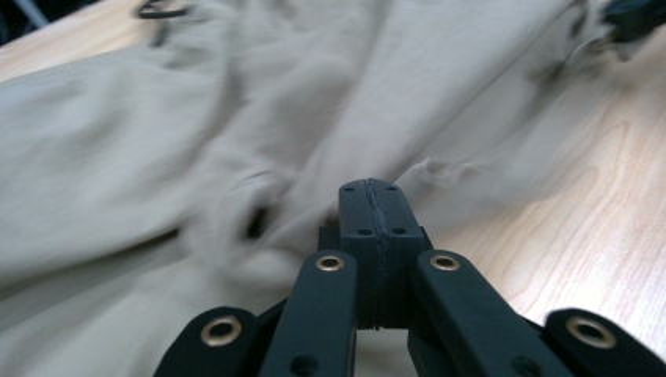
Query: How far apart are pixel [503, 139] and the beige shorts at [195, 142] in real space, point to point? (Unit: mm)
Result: about 193 mm
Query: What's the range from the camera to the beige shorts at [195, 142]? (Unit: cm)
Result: about 21.3 cm
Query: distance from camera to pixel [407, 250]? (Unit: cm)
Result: about 8.0 cm
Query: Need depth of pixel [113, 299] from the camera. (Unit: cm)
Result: about 16.8 cm
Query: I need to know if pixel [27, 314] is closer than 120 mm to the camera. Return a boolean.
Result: false
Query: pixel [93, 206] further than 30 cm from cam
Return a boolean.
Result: false
